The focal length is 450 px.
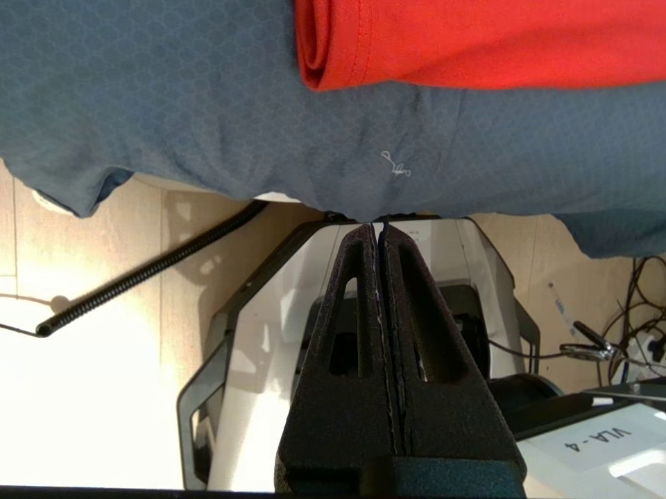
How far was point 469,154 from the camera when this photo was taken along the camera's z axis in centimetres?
28.4

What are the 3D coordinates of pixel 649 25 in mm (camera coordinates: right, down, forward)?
(181, -128, 257)

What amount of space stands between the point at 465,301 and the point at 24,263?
0.646 meters

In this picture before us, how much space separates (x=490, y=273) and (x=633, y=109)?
389 millimetres

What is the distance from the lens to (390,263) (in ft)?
0.340

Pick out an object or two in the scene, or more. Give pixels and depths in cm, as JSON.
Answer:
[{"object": "white label", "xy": [600, 441], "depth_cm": 33.9}]

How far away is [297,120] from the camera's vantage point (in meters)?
0.239

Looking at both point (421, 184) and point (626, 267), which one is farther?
point (626, 267)

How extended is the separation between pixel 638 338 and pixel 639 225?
0.758m

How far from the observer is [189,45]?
0.661ft

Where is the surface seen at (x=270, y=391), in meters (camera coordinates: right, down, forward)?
(-0.078, 0.180, 0.569)

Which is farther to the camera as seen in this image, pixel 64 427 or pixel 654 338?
pixel 654 338

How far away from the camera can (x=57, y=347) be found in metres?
0.696

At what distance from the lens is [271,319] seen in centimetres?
55.7

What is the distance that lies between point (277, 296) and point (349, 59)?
1.287 feet

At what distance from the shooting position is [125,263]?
0.707 meters

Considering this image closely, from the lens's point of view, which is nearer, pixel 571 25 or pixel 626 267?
pixel 571 25

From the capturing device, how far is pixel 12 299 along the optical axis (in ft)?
2.180
